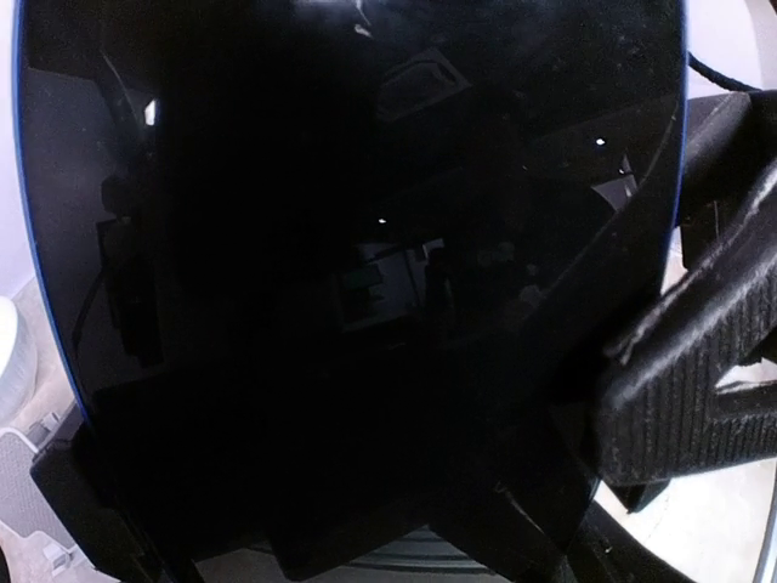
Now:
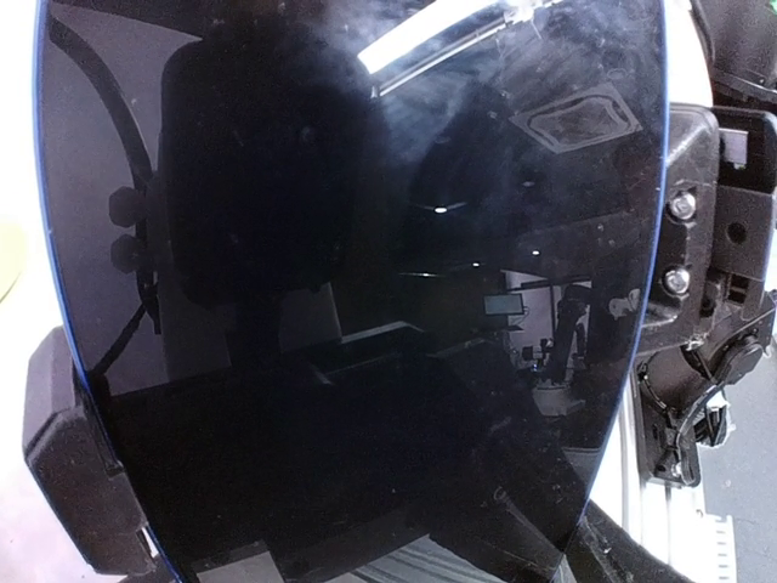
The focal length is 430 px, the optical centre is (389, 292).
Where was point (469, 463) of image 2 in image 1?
moved
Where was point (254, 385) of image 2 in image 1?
moved
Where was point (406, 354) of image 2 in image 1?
moved
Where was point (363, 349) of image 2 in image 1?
moved
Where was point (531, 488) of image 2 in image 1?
on the gripper
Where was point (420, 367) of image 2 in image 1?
moved
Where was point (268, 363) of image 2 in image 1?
moved
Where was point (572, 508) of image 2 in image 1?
on the gripper
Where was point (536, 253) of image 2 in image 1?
moved
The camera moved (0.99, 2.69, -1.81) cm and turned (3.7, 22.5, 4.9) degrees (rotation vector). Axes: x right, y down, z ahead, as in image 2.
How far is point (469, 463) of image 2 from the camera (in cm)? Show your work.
Match in image 1: it moved, so can't triangulate
Depth ≈ 5.8 cm
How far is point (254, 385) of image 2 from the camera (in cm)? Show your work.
Match in image 1: it moved, so can't triangulate
Depth ≈ 4.9 cm
